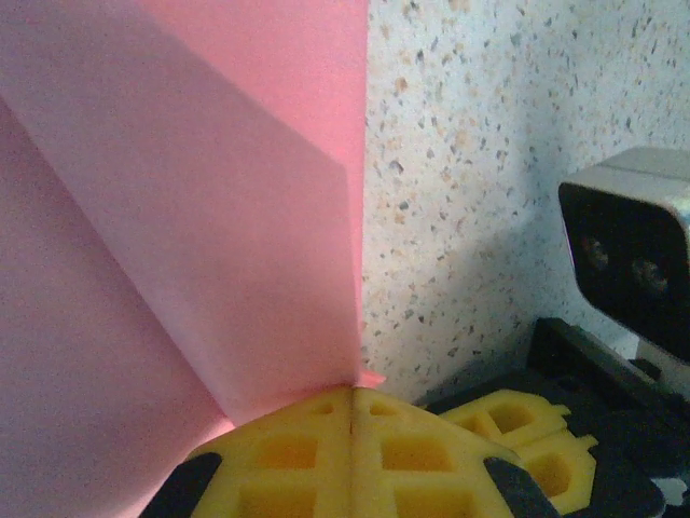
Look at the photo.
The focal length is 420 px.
Question: Guess how far the spot at 303,165 is from the lens. I need it in cm. Return JSON.
Answer: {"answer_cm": 7.3}

Question: In the actual world, the spot at 373,307 is how far from the spot at 286,164? I need it in cm. Return JSON.
Answer: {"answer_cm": 5.5}

Question: distance from the spot at 211,114 to the spot at 525,487? I need it in cm. Return JSON.
Answer: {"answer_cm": 7.0}

Question: How far from the camera would you say the spot at 211,114 is? I need it in cm. Return JSON.
Answer: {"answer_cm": 6.3}

Question: Find the depth of the spot at 228,219. I need it in cm. Return JSON.
Answer: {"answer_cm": 6.9}

Question: Can you see whether the spot at 373,307 or the spot at 281,295 is farther from the camera? Return JSON.
Answer: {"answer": "spot at 373,307"}

Question: How far away from the viewer does the spot at 525,487 sit? I need it in cm. Return JSON.
Answer: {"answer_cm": 5.7}

Question: I need to know if the spot at 286,164 is closer than 12 centimeters to the camera. Return JSON.
Answer: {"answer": true}

